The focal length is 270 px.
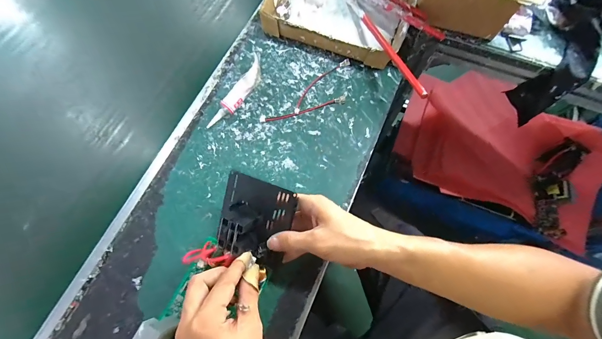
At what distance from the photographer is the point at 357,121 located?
0.413 metres

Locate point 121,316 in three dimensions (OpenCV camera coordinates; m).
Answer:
(-0.221, 0.180, 0.329)

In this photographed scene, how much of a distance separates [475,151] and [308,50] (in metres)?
0.633

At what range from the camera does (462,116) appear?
92.9 centimetres

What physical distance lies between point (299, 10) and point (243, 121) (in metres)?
0.241

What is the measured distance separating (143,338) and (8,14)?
4.982 ft

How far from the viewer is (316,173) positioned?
1.261 feet

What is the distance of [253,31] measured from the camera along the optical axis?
0.474 metres

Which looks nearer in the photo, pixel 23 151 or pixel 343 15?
pixel 343 15

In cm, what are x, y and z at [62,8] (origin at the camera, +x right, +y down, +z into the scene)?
(-101.8, -68.8, 114.4)

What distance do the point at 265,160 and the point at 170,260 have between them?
18.0 cm

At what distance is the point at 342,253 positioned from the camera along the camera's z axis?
10.76 inches

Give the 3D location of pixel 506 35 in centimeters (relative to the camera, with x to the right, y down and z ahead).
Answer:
(35.6, -23.4, 46.6)

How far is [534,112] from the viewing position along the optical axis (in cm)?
50.4

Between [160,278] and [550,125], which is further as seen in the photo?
[550,125]

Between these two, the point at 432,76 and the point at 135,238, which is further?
the point at 432,76

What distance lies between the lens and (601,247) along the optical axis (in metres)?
0.840

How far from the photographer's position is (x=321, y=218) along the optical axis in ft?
0.948

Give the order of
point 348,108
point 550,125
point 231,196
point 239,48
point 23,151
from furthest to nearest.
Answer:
point 23,151, point 550,125, point 239,48, point 348,108, point 231,196

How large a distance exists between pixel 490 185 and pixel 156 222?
0.861 metres

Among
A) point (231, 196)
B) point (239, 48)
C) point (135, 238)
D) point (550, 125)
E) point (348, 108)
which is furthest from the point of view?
point (550, 125)

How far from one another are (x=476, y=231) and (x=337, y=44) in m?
0.775

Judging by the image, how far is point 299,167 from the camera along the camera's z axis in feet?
1.271
